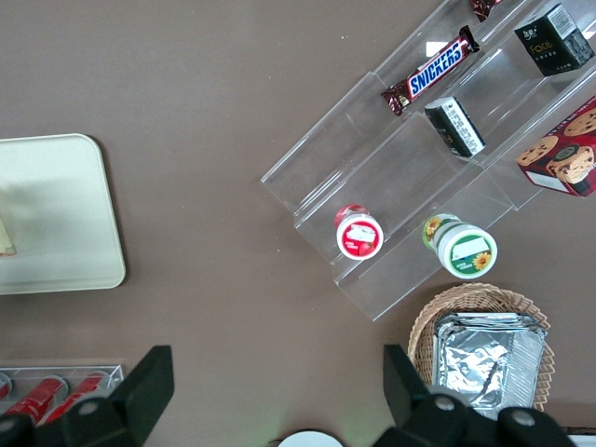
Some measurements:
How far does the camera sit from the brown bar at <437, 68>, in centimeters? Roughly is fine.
~47 centimeters
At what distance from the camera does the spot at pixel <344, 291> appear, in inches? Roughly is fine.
~24 inches
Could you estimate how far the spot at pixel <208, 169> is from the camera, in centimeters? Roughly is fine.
~58 centimeters
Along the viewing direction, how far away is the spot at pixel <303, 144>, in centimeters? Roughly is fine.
~56 centimeters
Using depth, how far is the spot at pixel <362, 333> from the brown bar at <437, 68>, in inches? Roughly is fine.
~17 inches
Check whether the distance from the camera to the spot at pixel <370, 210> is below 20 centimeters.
no
